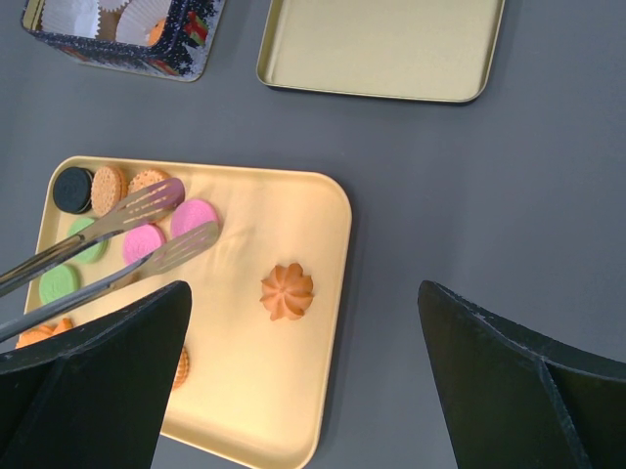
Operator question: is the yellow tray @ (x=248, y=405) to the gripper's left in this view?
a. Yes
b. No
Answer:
a.
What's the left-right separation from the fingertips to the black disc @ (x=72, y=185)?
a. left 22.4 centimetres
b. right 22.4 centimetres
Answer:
a.
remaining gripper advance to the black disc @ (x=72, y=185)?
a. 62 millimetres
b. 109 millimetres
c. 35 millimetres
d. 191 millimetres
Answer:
d.
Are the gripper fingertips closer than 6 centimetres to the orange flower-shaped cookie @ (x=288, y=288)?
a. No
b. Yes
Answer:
a.
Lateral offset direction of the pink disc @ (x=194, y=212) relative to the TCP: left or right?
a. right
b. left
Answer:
b.
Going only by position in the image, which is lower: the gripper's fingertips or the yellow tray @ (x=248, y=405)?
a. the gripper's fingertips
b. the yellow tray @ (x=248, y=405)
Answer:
b.
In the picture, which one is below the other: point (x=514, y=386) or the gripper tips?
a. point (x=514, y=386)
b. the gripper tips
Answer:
a.
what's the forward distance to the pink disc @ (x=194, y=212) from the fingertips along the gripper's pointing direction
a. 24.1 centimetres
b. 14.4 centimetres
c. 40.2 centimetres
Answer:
b.
